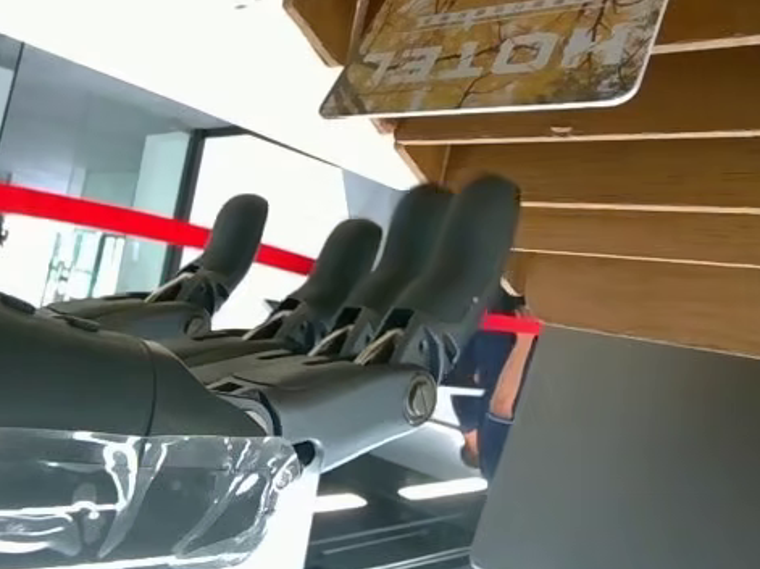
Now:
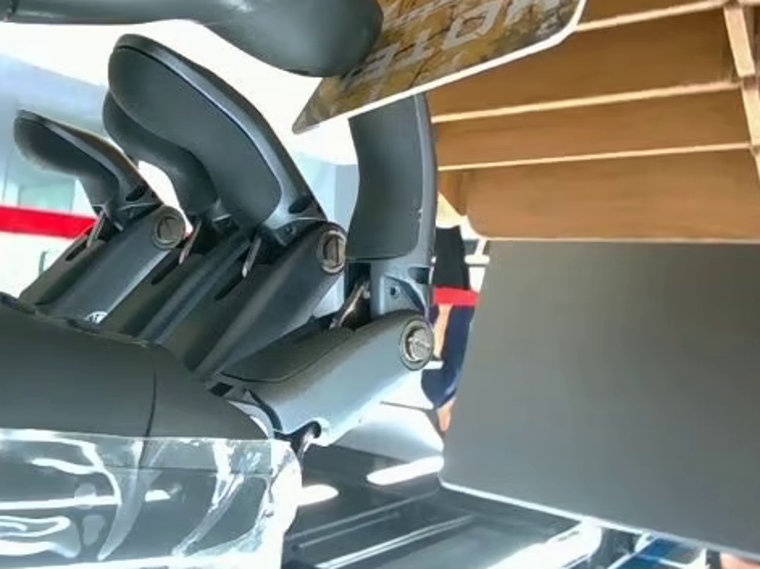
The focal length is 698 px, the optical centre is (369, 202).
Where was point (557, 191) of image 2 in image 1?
[627, 285]
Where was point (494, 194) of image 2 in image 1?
[556, 277]
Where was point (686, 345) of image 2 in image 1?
[753, 461]
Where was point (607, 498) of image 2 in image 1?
out of view
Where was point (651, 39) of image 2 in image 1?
[752, 151]
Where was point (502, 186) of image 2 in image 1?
[566, 271]
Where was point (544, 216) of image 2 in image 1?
[610, 311]
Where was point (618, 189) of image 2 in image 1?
[695, 294]
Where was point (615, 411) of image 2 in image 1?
[667, 522]
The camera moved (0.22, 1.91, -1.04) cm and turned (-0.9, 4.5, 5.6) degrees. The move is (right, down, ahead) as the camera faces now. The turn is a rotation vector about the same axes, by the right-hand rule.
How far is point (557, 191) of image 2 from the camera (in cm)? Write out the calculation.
Same point in image 1: (627, 285)
Lens distortion: small
Corrected for the turn = (627, 285) rotated by (0.9, -4.5, -5.6) degrees = (572, 250)
Parallax in y = 250 - 191 = 59 px
Pixels from centre = 250 - 202 = 48 px
Depth = (focal length × move down - pixels from centre × move ahead) / parallax = (698 × 1.91 - 48 × (-1.04)) / 59 = (1333.18 - (-49.92)) / 59 = 1383.1 / 59 = 23.4 cm
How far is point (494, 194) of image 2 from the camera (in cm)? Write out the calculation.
Same point in image 1: (556, 277)
Lens distortion: small
Corrected for the turn = (556, 277) rotated by (0.9, -4.5, -5.6) degrees = (504, 249)
Parallax in y = 249 - 194 = 55 px
Pixels from centre = 249 - 202 = 47 px
Depth = (focal length × move down - pixels from centre × move ahead) / parallax = (698 × 1.91 - 47 × (-1.04)) / 55 = (1333.18 - (-48.88)) / 55 = 1382.06 / 55 = 25.1 cm
